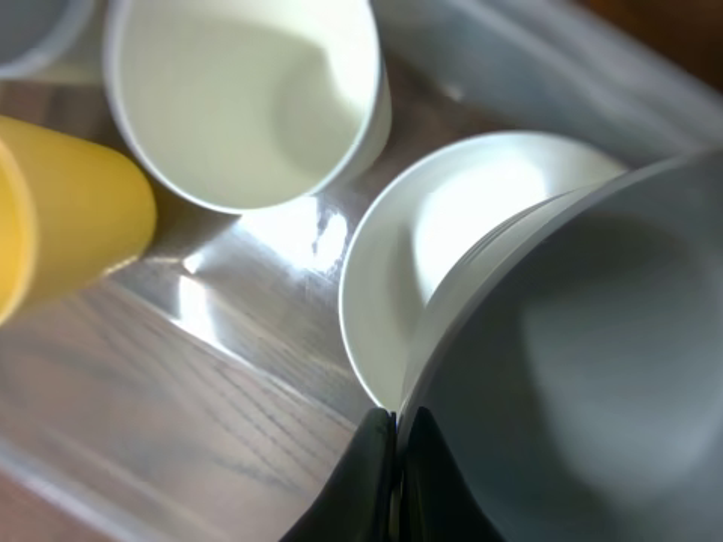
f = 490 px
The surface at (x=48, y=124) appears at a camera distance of 0.242 m.
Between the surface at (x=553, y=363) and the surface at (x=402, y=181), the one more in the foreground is the surface at (x=553, y=363).
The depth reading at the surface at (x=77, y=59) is 0.212 m.
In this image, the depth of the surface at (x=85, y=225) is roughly 0.176 m.
